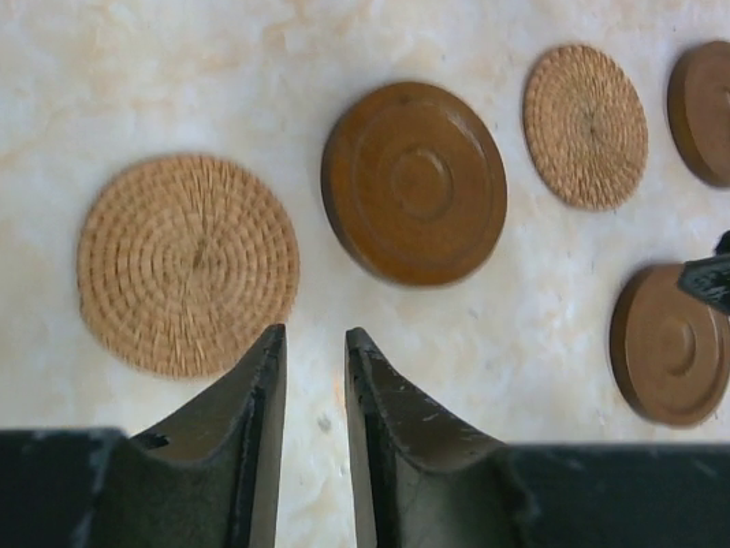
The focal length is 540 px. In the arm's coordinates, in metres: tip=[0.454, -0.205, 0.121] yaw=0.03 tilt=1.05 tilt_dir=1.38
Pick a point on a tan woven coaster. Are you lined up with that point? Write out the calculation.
Tan woven coaster: pixel (189, 261)
Where the gripper would land if lowered vertically: (237, 344)
Error right in the picture ≈ -0.024 m
Error up in the picture ≈ 0.036 m
Picture right, in the arm's axes = (cos(yaw), sin(yaw)) = (cos(0.03), sin(0.03)) = (1.000, 0.030)
Picture up, in the arm's axes = (-sin(yaw), cos(yaw)) = (-0.030, 1.000)
Move = error right · picture right + error up · picture up = -0.024 · (1.000, 0.030) + 0.036 · (-0.030, 1.000) = (-0.025, 0.035) m
Target = tip + move = (0.454, -0.205) + (-0.025, 0.035) = (0.429, -0.170) m
Length of the move = √((-0.025)² + 0.035²) = 0.043 m
Lined up (within 0.02 m)? 0.043 ≥ 0.02, so no
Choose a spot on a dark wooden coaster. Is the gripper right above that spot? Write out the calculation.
Dark wooden coaster: pixel (706, 88)
Where the gripper would land if lowered vertically: (237, 344)
Error right in the picture ≈ 0.334 m
Error up in the picture ≈ 0.183 m
Picture right, in the arm's axes = (cos(yaw), sin(yaw)) = (cos(0.03), sin(0.03)) = (1.000, 0.030)
Picture up, in the arm's axes = (-sin(yaw), cos(yaw)) = (-0.030, 1.000)
Move = error right · picture right + error up · picture up = 0.334 · (1.000, 0.030) + 0.183 · (-0.030, 1.000) = (0.329, 0.193) m
Target = tip + move = (0.454, -0.205) + (0.329, 0.193) = (0.783, -0.012) m
Length of the move = √(0.329² + 0.193²) = 0.381 m
Lined up (within 0.02 m)? 0.381 ≥ 0.02, so no
